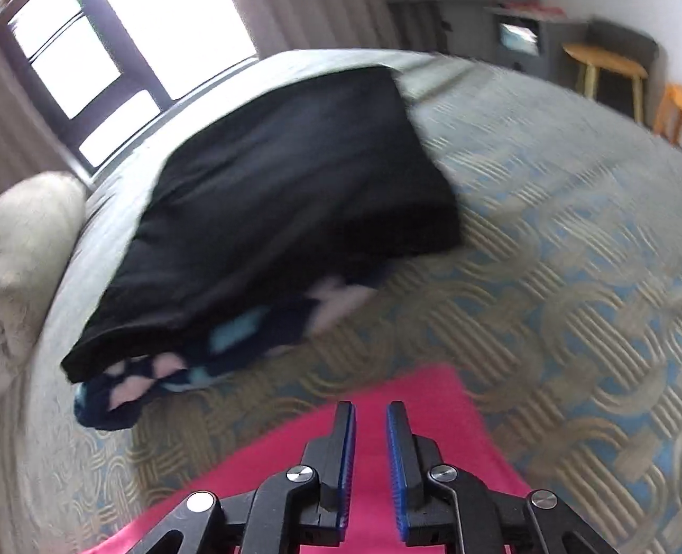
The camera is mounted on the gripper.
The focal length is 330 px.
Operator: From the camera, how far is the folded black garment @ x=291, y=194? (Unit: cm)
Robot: 16.5
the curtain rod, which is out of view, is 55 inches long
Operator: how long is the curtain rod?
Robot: 55 inches
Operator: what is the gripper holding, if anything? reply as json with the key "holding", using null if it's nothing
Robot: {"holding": null}
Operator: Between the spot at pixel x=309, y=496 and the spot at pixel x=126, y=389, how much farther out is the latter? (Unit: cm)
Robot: 11.6
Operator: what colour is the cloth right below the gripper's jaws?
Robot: bright pink
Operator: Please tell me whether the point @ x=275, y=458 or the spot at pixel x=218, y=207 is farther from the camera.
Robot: spot at pixel x=218, y=207
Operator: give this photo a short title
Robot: folded clothes on a patterned surface
